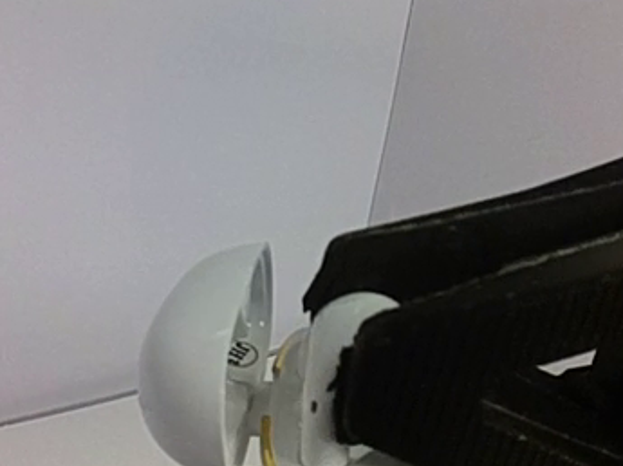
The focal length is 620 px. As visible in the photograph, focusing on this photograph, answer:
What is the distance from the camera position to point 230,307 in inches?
3.43

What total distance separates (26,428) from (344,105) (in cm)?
60.1

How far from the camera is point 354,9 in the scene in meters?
0.83

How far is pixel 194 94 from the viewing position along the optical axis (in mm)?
676

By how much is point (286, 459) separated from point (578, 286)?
0.04 m

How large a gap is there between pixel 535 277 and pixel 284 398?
3.5cm

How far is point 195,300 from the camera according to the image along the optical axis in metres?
0.09

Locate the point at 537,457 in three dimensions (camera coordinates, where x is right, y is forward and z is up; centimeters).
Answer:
(2.7, 6.8, -2.8)

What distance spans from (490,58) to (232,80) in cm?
39.0

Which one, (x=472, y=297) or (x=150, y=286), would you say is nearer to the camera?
(x=472, y=297)

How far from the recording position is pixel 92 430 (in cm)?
62.0

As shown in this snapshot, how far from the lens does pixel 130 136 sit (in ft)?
2.07

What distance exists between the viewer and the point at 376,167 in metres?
0.99

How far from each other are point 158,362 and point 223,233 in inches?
27.58

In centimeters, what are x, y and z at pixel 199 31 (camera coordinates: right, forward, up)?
(-12.6, 64.9, 22.1)

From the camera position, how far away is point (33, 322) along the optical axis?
1.997ft

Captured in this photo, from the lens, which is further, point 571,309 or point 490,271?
point 490,271

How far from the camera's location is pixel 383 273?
8.6cm

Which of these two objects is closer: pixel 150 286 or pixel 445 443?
pixel 445 443

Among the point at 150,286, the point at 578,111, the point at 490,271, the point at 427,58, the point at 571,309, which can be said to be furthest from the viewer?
the point at 427,58

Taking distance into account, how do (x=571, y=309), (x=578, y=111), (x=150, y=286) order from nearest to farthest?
(x=571, y=309) < (x=150, y=286) < (x=578, y=111)

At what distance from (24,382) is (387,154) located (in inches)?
25.27

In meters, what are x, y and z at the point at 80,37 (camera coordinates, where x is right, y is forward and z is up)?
(-0.227, 0.548, 0.186)
